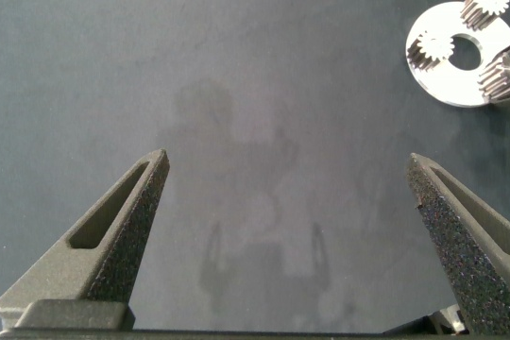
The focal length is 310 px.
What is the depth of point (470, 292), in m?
0.085
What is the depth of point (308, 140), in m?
0.331
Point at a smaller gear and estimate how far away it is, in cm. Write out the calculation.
Pixel: (430, 50)
Edge pixels: (420, 34), (438, 63)
Apparent size = sqrt((438 - 420)^2 + (63 - 34)^2) = 34 px
Physical size ≈ 3.8 cm
Depth = focal length * physical size / apparent size = 310 * 3.8 / 34 = 34.6 cm
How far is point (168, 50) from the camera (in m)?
0.341
